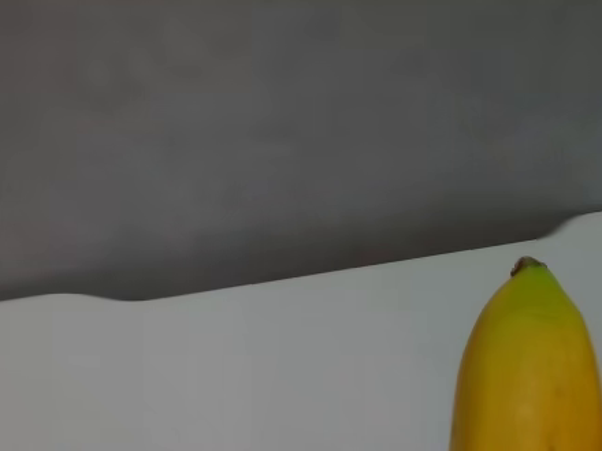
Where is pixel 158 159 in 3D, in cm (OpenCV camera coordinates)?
(-8.6, -4.0, 50.7)

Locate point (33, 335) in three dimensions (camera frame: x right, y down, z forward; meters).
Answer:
(-0.159, 0.066, 0.504)

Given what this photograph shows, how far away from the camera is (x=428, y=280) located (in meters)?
0.564

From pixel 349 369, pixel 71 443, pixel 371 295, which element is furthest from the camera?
pixel 371 295

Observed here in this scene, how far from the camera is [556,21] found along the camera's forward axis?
522 mm

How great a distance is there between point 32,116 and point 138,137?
0.059 metres

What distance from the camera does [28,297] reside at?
0.537 m

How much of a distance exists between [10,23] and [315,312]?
242 millimetres

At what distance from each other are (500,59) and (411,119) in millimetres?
67

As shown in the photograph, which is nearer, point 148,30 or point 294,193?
point 148,30

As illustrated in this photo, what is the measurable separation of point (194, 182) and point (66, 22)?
126 millimetres

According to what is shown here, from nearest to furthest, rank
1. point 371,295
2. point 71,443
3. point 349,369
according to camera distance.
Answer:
point 71,443 < point 349,369 < point 371,295

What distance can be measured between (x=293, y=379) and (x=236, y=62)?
185 millimetres

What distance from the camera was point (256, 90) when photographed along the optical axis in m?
0.496

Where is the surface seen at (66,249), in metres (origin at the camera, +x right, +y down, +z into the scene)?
(-0.146, 0.015, 0.526)

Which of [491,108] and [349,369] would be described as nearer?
[349,369]

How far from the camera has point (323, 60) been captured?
19.48 inches

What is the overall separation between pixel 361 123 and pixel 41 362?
0.241m

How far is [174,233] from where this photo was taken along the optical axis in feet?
1.786

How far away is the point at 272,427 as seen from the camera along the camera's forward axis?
17.47 inches

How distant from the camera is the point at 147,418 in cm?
44.7

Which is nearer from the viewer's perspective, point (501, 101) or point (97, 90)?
point (97, 90)

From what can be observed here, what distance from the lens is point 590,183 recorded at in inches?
24.48
